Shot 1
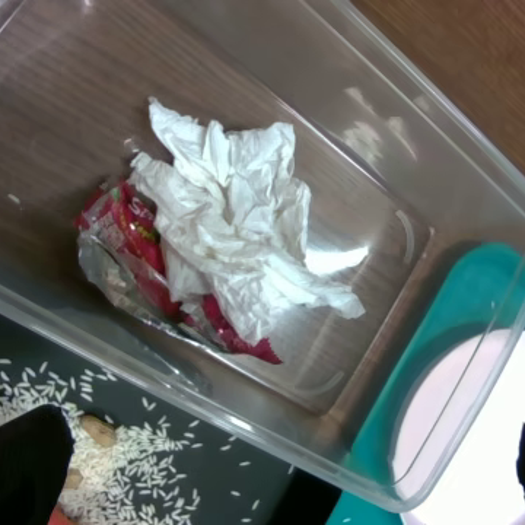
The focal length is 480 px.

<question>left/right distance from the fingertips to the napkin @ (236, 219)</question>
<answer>1.3 inches to the left</answer>
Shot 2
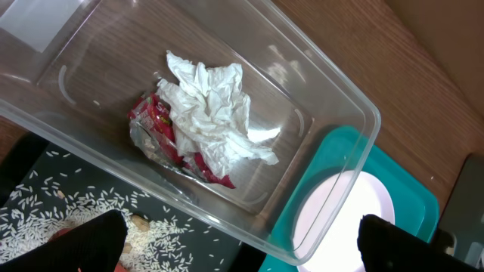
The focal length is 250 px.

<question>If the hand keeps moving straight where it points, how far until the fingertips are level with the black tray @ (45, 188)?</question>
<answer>~4.9 inches</answer>
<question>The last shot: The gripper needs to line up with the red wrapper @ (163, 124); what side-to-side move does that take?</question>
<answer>3.2 inches to the left</answer>
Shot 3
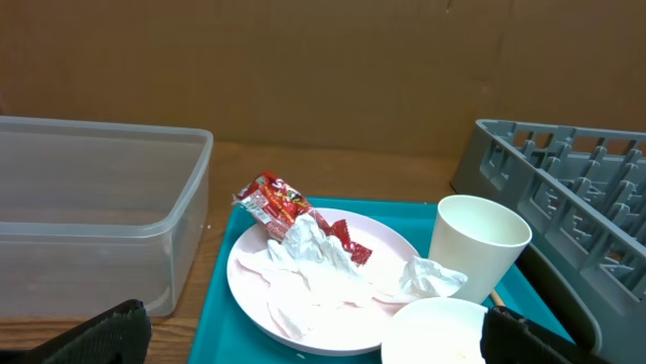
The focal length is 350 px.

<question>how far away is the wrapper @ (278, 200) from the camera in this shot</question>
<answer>~13.7 inches</answer>
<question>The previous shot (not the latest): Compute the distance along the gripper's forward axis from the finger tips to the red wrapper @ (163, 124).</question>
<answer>~6.4 inches</answer>
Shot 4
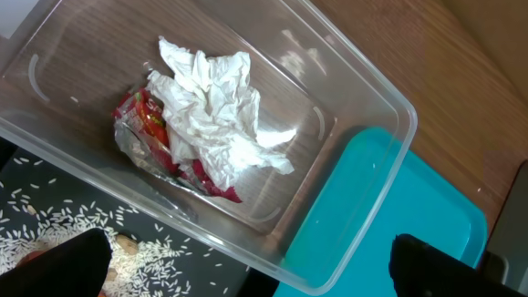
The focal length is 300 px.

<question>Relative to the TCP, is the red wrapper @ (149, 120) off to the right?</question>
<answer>no</answer>
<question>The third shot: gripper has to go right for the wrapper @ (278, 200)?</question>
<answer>no</answer>
